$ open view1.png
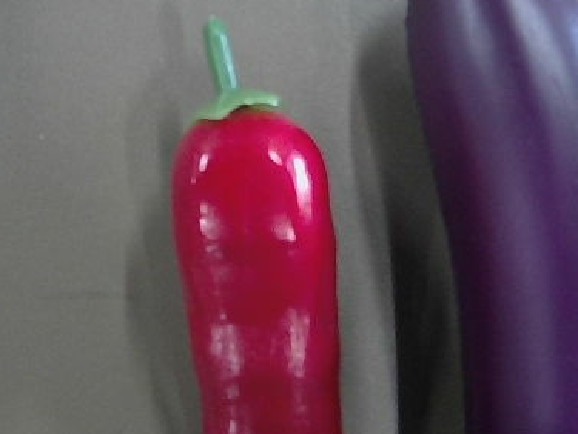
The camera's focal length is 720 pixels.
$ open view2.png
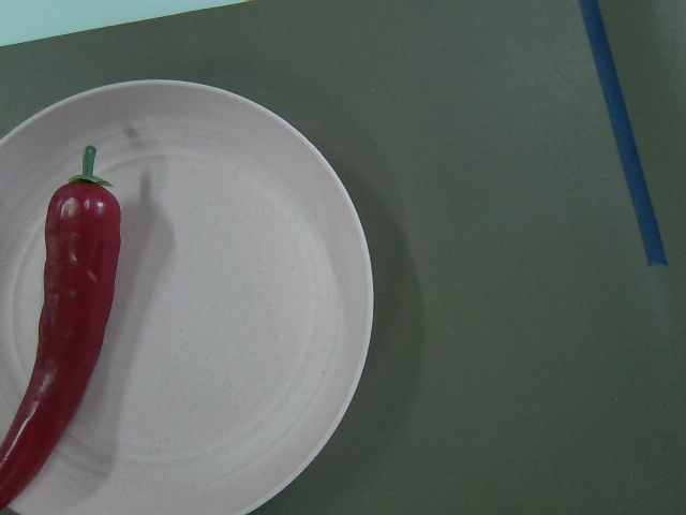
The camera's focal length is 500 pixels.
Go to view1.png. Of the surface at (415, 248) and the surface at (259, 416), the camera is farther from the surface at (415, 248).
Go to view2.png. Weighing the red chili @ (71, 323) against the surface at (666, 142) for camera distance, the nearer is the red chili @ (71, 323).
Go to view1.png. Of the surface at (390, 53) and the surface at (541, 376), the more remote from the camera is the surface at (390, 53).
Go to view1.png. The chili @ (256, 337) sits 0.144 m from the camera.
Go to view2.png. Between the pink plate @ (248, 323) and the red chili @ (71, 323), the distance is 0.085 m.
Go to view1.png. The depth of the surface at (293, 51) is 0.173 m.
